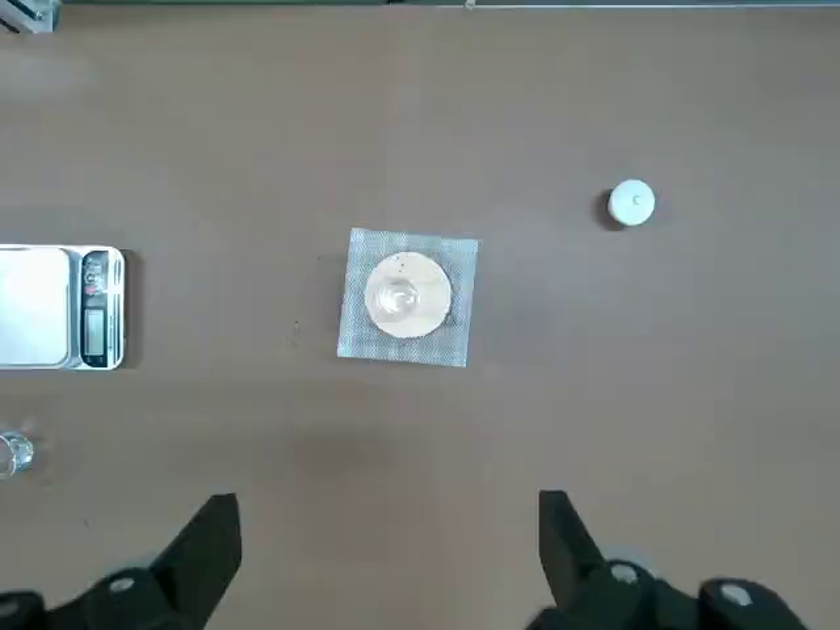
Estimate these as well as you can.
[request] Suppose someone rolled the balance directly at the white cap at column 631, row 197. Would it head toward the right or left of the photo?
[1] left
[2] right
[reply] 2
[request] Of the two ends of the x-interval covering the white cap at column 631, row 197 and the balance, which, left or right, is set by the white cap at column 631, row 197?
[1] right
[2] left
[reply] 1
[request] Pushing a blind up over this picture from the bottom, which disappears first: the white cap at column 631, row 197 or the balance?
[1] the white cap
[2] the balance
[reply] 2
